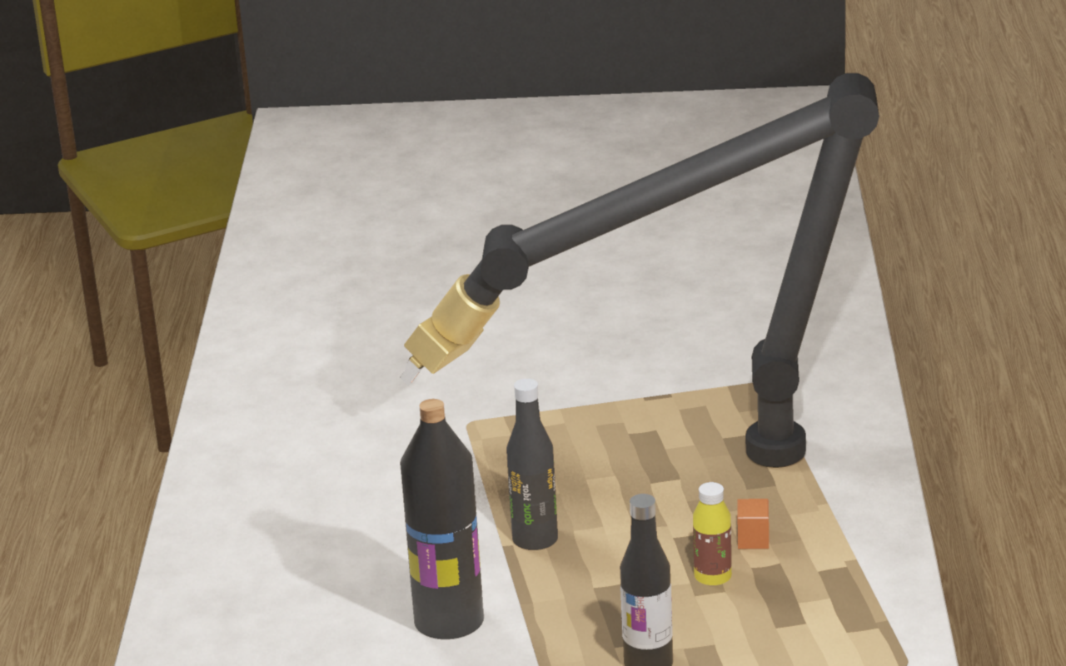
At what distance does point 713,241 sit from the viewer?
13.660 feet

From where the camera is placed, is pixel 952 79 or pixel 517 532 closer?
pixel 517 532

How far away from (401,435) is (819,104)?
30.72 inches

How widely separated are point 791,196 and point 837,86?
94.6cm

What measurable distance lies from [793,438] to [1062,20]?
10.887 feet

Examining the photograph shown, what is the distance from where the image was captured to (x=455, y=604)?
325.3 centimetres

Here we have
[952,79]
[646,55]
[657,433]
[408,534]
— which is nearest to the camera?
[408,534]

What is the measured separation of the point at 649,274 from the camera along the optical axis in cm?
408.1

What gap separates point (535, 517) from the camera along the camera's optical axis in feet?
11.19

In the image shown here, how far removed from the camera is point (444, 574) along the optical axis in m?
3.23

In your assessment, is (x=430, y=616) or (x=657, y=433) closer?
(x=430, y=616)

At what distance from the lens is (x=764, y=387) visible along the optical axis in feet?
11.55

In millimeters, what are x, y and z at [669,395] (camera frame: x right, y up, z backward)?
(194, -89, -3758)

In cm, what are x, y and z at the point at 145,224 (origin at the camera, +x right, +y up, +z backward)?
(-70.7, 19.8, -485.3)

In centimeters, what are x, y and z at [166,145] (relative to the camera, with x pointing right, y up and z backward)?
(-70.8, 36.3, -514.7)

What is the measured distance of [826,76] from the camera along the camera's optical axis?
15.250 feet

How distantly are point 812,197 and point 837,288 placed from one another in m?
0.62

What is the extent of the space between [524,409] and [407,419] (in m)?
0.43

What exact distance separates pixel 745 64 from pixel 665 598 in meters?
1.70

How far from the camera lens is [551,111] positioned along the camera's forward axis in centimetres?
462.3

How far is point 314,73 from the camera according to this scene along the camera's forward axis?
4662mm

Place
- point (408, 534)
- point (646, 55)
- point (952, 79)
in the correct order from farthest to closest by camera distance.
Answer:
1. point (952, 79)
2. point (646, 55)
3. point (408, 534)
